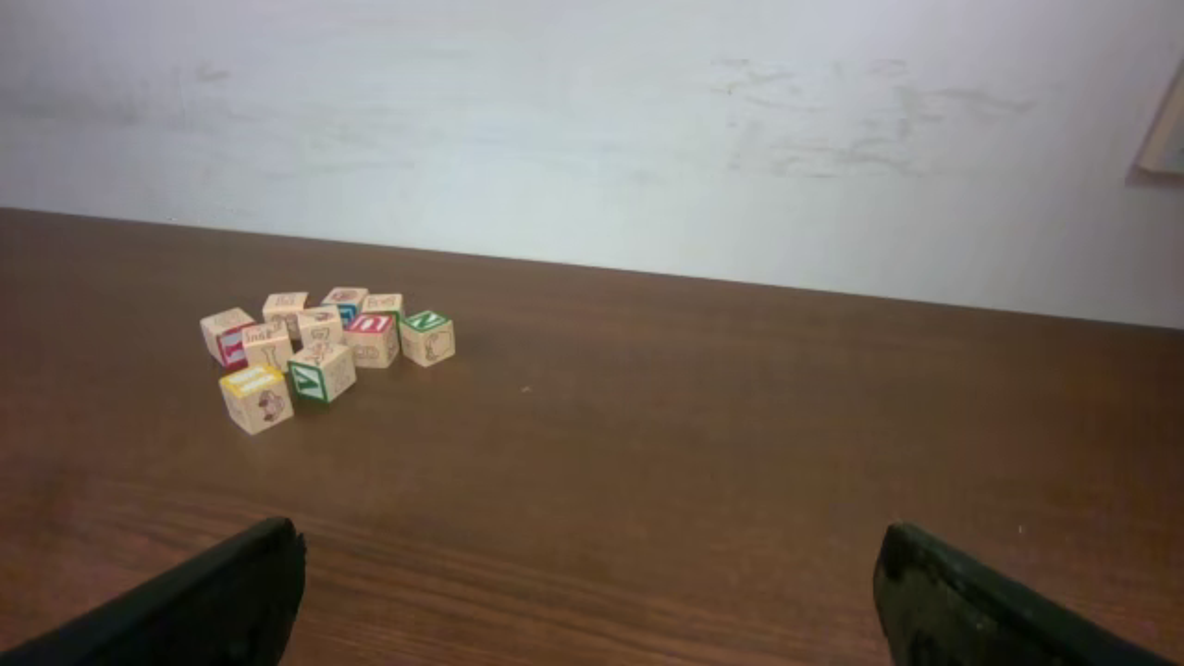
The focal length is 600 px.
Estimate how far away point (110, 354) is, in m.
0.462
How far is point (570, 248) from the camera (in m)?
0.639
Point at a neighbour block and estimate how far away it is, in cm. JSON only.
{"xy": [256, 398], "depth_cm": 38.0}
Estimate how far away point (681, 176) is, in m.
0.580
